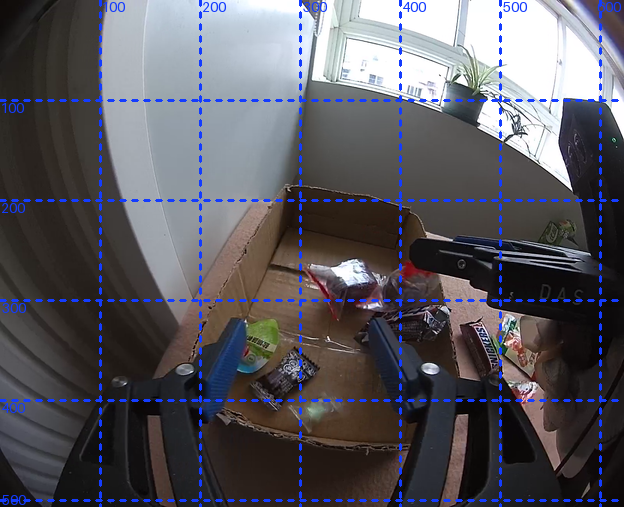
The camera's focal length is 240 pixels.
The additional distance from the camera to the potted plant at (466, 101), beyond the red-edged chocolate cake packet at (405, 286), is 305 millimeters.
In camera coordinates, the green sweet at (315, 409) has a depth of 153 millimeters.
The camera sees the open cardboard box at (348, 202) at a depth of 286 millimeters.
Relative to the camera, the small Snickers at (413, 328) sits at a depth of 160 millimeters.
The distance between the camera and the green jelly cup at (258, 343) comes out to 167 millimeters.
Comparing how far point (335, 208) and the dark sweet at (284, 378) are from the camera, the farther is point (335, 208).
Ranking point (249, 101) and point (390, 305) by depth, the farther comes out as point (249, 101).
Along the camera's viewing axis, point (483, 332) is 199 millimeters out.
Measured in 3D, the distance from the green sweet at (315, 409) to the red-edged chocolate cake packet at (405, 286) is 119 millimeters.
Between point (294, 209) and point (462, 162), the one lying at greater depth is point (462, 162).
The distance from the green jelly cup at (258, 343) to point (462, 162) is 790 millimeters.
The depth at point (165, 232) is 159 millimeters.
